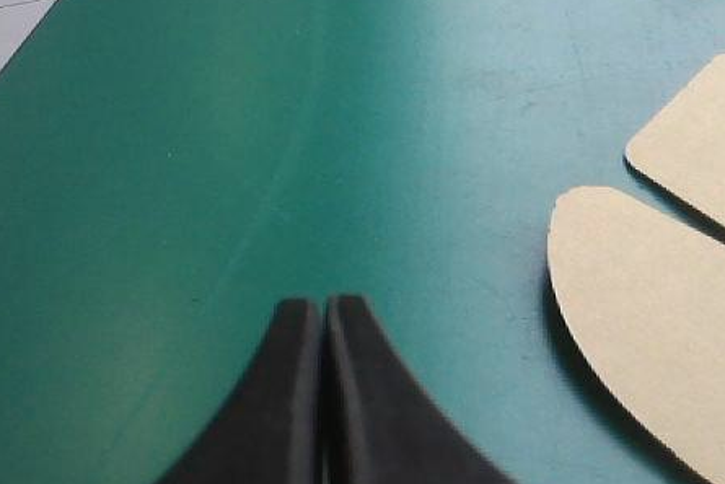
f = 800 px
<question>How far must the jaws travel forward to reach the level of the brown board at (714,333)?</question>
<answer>6.4 inches.</answer>
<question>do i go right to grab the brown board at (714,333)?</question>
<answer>Yes.</answer>
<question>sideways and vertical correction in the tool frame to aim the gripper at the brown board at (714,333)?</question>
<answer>Right 6.0 inches, then down 4.1 inches.</answer>
